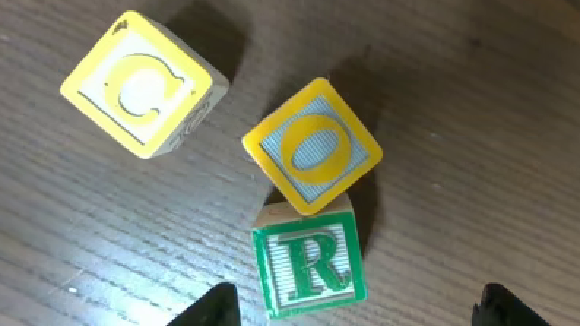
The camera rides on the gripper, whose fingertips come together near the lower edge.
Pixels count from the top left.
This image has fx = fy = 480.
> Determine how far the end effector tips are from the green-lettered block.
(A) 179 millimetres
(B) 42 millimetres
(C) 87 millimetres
B
